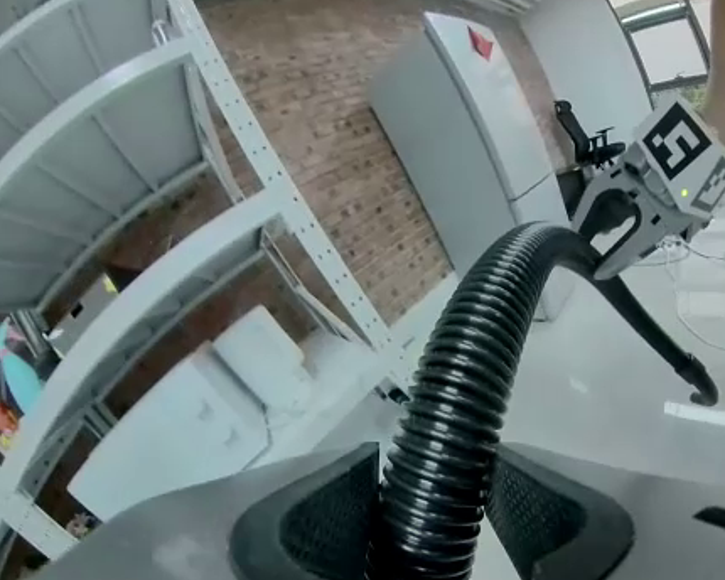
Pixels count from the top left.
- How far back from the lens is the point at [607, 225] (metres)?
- I'd say 0.218m.
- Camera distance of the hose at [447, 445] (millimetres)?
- 82mm from the camera.
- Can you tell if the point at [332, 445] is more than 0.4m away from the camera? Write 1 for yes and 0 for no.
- 1
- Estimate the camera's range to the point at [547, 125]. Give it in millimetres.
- Around 2203mm.
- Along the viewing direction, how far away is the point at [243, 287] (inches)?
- The camera is 42.6in from the point at [243, 287].
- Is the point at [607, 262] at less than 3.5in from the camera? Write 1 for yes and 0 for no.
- 0
